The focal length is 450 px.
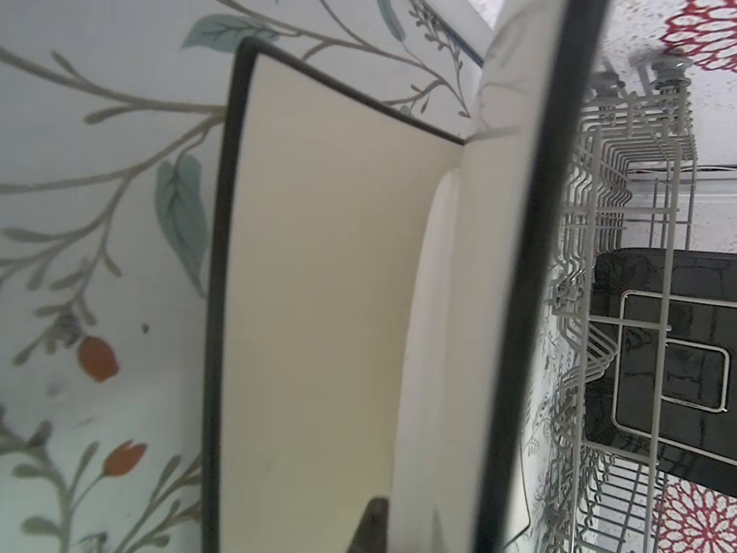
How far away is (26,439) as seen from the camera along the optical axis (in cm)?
9.9

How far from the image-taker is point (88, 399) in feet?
0.349

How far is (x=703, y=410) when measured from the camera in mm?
399

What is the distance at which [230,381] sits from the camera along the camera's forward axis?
4.47 inches

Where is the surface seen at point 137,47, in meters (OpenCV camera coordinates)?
(-0.051, -0.048, 0.107)

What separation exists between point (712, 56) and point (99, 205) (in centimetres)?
41.6

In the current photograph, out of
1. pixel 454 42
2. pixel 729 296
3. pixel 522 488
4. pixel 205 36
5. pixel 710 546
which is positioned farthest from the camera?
pixel 710 546

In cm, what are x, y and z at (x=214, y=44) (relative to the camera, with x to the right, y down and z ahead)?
(-3.9, -5.6, 12.0)

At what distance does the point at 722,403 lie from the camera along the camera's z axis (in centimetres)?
38.5

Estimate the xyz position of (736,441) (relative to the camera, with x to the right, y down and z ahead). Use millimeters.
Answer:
(345, 146, 380)

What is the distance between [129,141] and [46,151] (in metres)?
0.016

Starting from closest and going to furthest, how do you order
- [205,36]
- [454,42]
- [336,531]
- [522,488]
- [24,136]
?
1. [24,136]
2. [205,36]
3. [336,531]
4. [454,42]
5. [522,488]

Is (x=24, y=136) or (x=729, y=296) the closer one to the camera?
(x=24, y=136)

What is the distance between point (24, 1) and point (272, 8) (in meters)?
0.060

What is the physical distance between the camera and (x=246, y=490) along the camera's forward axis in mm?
122

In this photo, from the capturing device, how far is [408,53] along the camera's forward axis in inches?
7.30

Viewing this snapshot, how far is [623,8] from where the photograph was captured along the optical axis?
266 mm

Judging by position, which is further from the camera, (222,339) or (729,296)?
(729,296)

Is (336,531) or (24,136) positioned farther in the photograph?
(336,531)

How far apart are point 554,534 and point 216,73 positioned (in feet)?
1.640

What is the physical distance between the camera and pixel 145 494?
11.8 centimetres

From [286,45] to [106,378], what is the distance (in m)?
0.097

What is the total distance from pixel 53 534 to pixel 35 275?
0.051 m
